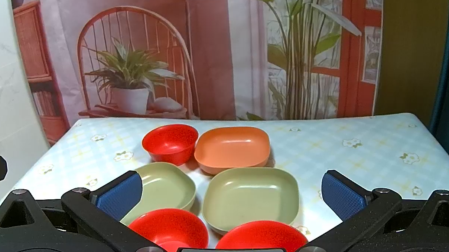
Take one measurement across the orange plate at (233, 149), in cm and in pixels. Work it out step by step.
Physical size ≈ 15.9 cm
Edge pixels: (193, 155), (269, 142)
Apparent size = sqrt((269 - 193)^2 + (155 - 142)^2) = 77 px
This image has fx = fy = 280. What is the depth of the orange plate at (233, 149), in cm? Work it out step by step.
Distance = focal length * physical size / apparent size = 280 * 15.9 / 77 = 57.8 cm
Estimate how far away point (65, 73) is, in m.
0.864
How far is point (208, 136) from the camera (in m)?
0.603
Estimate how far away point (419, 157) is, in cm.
48.8
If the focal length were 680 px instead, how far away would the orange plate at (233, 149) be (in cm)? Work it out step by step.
Distance = focal length * physical size / apparent size = 680 * 15.9 / 77 = 140.4 cm
